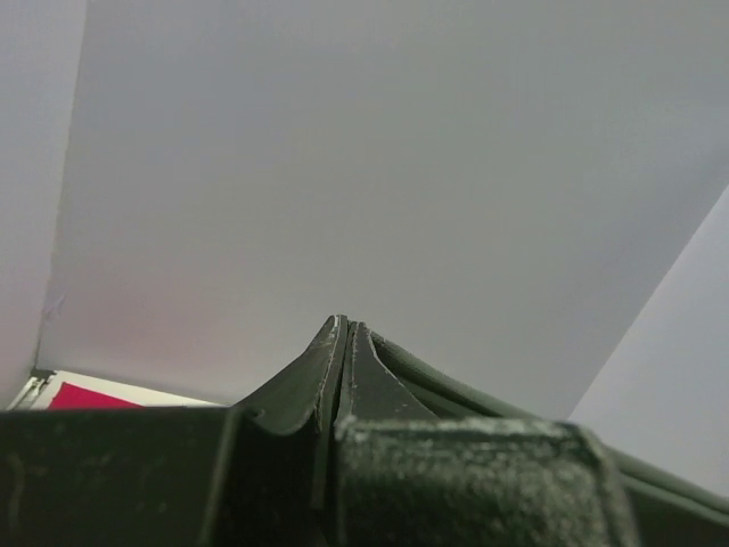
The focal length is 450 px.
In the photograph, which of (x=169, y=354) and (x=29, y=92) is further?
(x=169, y=354)

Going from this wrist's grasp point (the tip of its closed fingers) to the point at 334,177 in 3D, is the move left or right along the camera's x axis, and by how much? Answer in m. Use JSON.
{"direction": "left", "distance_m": 0.042}

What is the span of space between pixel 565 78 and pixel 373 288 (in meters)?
0.495

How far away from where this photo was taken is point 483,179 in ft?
2.638

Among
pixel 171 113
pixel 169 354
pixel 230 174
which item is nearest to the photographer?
pixel 171 113

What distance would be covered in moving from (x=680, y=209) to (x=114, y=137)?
41.52 inches

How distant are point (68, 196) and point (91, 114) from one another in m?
0.139

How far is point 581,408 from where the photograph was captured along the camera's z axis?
111.9cm

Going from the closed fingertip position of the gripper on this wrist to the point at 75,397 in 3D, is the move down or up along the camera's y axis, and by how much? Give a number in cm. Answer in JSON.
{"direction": "down", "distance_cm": 18.5}

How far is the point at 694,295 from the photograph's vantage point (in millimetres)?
928

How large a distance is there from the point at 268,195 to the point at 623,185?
0.670 metres

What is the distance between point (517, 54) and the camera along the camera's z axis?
0.715 metres

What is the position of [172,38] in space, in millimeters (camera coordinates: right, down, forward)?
(-270, -342, 631)

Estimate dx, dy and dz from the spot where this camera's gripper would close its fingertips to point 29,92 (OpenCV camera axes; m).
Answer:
(-0.390, -0.237, 0.375)

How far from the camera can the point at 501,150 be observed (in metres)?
0.785

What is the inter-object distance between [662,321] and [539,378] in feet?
0.958

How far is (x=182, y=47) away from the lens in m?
0.638

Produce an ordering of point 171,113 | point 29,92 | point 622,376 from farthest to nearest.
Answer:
point 622,376, point 171,113, point 29,92

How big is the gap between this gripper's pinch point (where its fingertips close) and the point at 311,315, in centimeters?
73.4

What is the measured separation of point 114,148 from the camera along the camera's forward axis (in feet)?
2.242

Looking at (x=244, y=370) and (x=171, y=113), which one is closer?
(x=171, y=113)

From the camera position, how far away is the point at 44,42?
526 mm

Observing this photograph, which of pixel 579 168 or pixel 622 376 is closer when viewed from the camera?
pixel 579 168

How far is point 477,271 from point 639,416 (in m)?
0.501

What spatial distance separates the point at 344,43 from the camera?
2.194ft

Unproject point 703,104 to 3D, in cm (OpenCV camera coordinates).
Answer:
(62.0, -31.6, 80.4)

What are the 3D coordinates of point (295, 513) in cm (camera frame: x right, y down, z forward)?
(-0.9, 3.2, 6.1)
